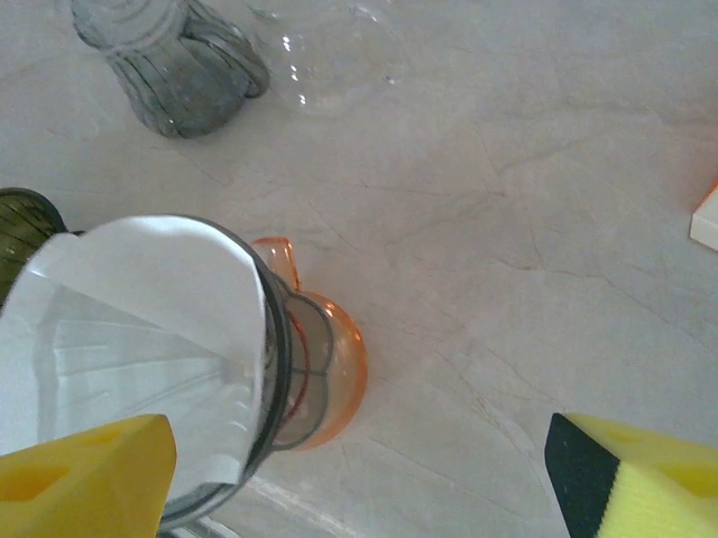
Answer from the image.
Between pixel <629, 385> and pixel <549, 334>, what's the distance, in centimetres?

I get 5.3 centimetres.

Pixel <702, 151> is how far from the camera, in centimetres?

Its depth is about 28.4 centimetres.

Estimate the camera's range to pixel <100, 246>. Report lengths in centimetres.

15.4 centimetres from the camera.

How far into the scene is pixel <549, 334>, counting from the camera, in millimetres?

Approximately 278 millimetres.

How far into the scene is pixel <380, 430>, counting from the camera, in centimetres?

Pixel <380, 430> sits about 28.5 centimetres away.

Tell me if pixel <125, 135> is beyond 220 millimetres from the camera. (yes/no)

yes

